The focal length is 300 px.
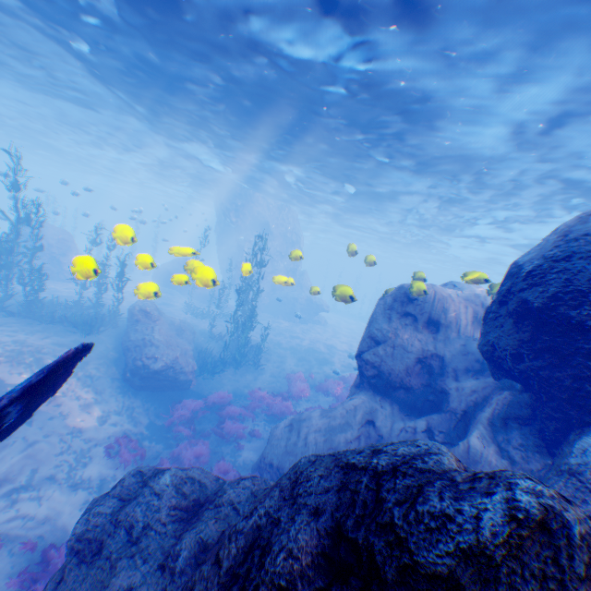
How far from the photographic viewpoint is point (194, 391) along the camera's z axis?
15484mm

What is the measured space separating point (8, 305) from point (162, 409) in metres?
11.5

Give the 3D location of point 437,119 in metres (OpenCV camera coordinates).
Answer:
(5.40, -6.70, 11.25)

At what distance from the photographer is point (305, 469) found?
301cm

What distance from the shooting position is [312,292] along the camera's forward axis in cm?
1077

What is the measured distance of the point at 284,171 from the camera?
72.8ft

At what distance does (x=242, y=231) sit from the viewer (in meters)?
33.1

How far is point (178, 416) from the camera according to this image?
13.4 metres

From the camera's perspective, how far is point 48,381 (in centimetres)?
391

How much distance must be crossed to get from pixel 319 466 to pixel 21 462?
10639 millimetres

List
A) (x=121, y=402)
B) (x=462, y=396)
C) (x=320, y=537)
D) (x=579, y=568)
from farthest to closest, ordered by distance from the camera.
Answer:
(x=121, y=402)
(x=462, y=396)
(x=320, y=537)
(x=579, y=568)

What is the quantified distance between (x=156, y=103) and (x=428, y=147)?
14.3m

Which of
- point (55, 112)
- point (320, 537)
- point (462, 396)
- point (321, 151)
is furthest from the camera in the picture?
point (55, 112)

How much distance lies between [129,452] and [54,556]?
365 centimetres

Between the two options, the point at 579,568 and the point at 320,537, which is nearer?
the point at 579,568

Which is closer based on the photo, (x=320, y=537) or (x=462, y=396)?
(x=320, y=537)

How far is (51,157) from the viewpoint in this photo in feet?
140

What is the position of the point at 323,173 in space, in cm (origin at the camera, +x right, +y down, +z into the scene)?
(195, -848, 2048)

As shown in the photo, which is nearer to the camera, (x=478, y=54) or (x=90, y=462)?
(x=478, y=54)

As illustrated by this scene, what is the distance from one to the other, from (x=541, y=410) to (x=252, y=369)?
51.7 ft

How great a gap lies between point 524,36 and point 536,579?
10484mm

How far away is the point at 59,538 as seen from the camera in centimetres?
749

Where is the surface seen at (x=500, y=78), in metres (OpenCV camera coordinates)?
(5.96, -6.29, 8.58)
